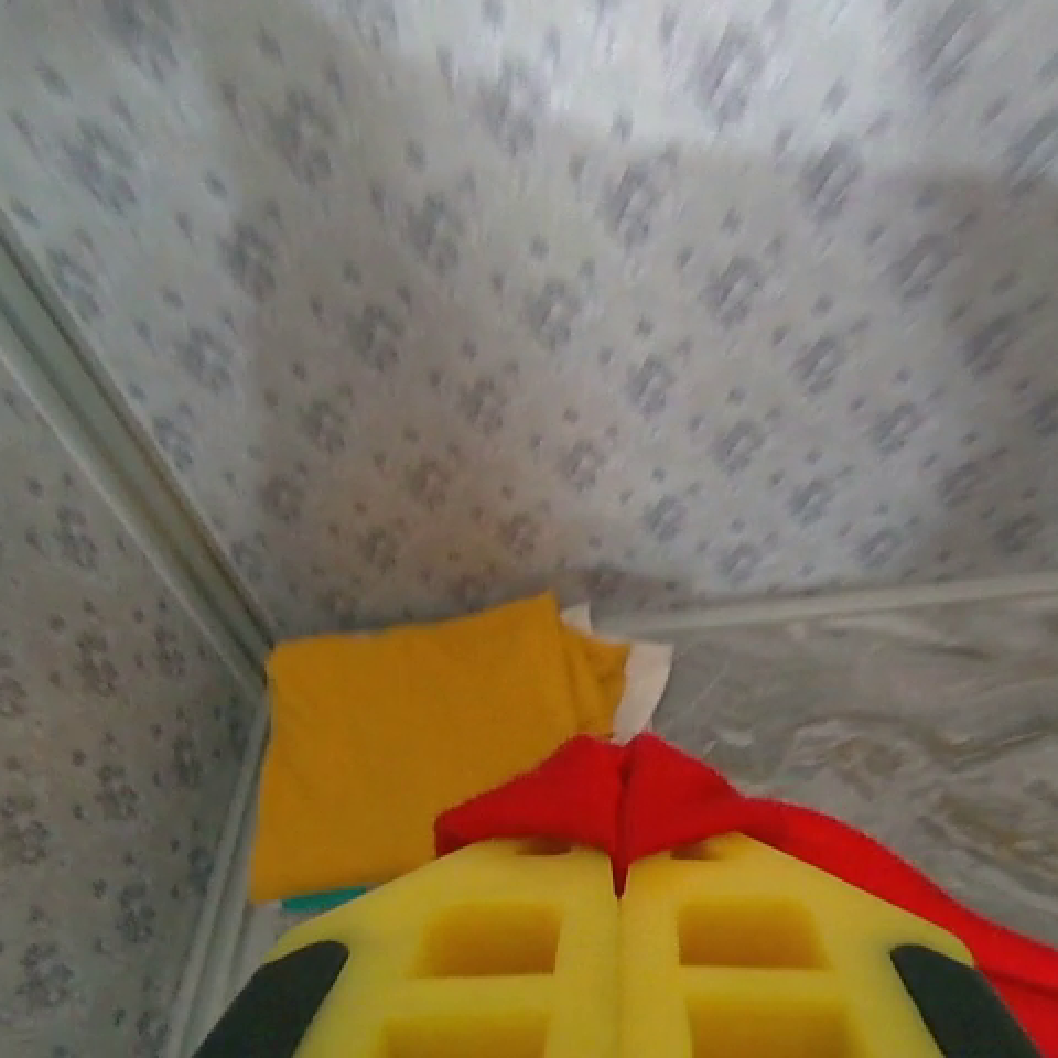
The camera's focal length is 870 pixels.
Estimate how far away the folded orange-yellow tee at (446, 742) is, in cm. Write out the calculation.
True size ≈ 29.3 cm
Opposite edges: (260, 777), (654, 704)
Size in pixels = √((654 - 260)² + (777 - 704)²) = 401 px
Depth = focal length · true size / size in pixels = 870 · 29.3 / 401 = 63.6 cm
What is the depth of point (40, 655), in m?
0.522
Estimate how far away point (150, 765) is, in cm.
62.0
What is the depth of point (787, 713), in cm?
66.5
